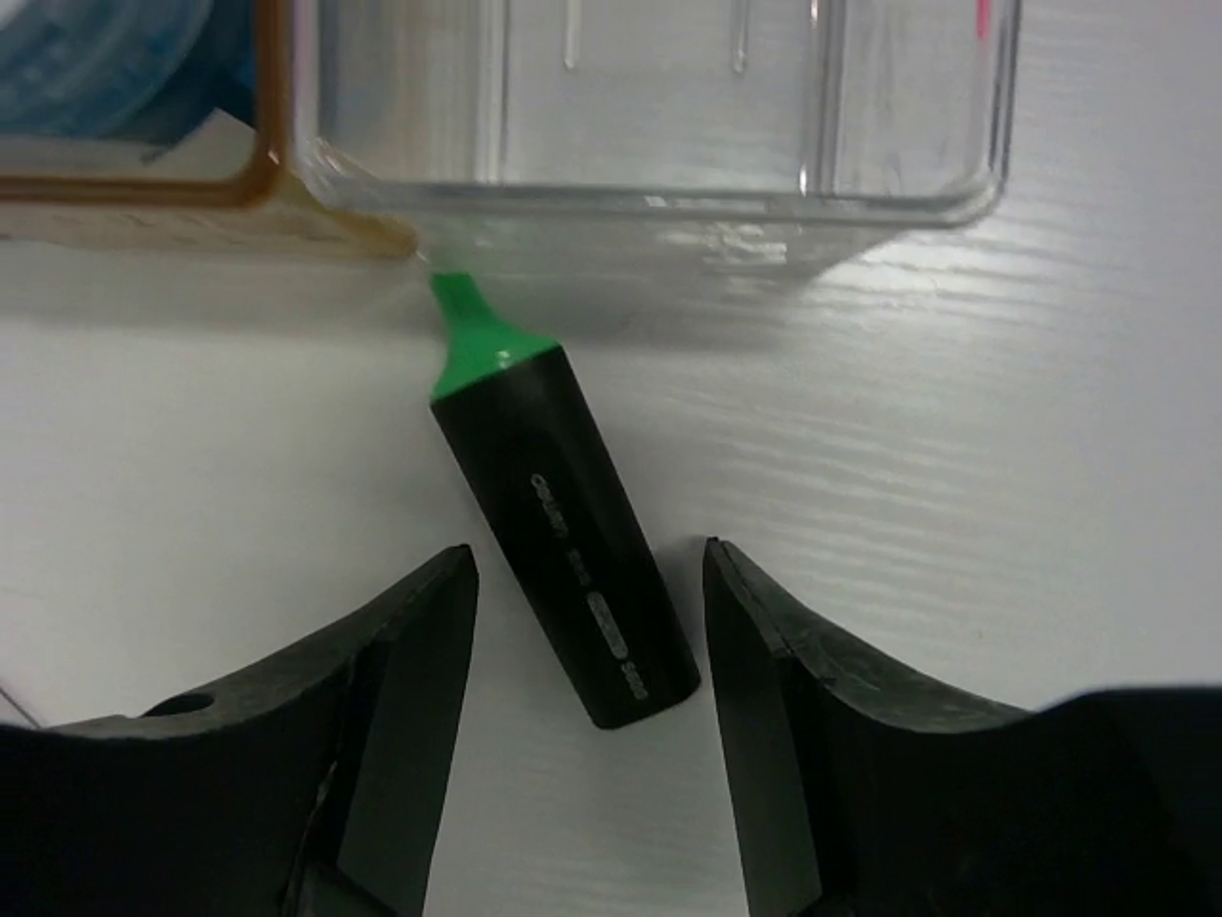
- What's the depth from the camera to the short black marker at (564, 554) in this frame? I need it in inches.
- 5.5 in
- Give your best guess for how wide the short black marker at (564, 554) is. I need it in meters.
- 0.026 m
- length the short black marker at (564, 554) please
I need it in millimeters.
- 93 mm
